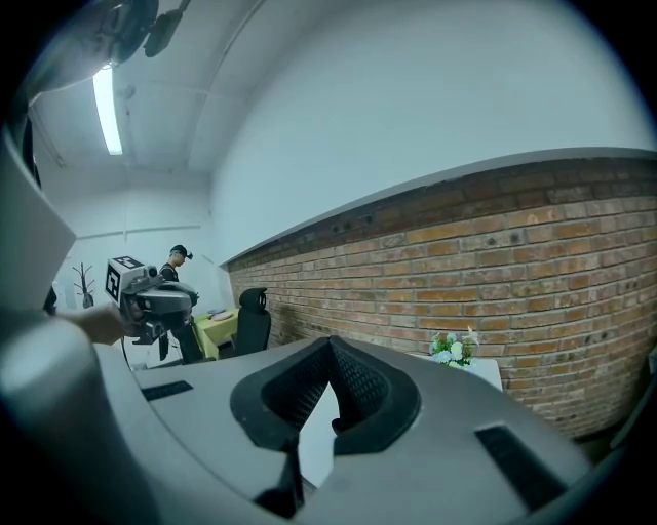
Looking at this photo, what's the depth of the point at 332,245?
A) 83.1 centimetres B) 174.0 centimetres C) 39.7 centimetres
A) 83.1 centimetres
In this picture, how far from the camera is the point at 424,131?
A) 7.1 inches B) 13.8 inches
B) 13.8 inches
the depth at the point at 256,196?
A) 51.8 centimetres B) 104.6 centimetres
B) 104.6 centimetres
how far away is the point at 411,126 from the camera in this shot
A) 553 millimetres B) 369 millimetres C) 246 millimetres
B) 369 millimetres
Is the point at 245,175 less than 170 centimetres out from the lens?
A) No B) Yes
B) Yes
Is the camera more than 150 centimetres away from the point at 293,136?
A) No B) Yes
A) No
